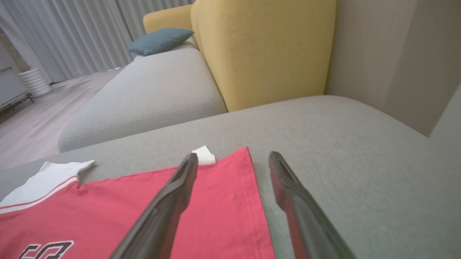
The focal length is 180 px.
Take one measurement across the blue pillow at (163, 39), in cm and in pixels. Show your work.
Real span ≈ 54.6 cm
Endpoints: (130, 52), (190, 30)
Span in the image = √((190 − 130)² + (52 − 30)²) = 64 px
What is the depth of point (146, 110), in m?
0.557
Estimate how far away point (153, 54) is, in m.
1.394
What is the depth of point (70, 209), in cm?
23.0
